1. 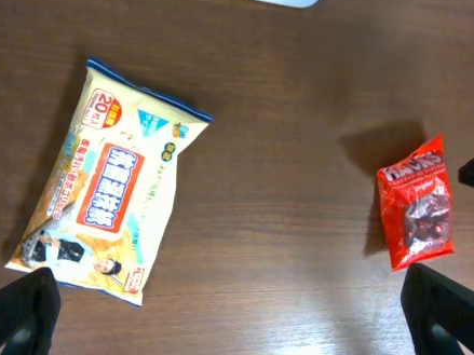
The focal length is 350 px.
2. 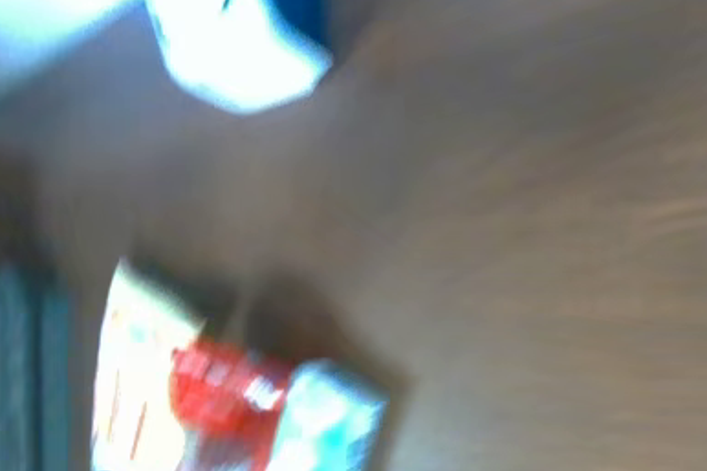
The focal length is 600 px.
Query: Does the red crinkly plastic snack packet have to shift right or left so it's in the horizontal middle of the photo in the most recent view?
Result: Right.
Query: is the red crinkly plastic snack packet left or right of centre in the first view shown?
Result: Right.
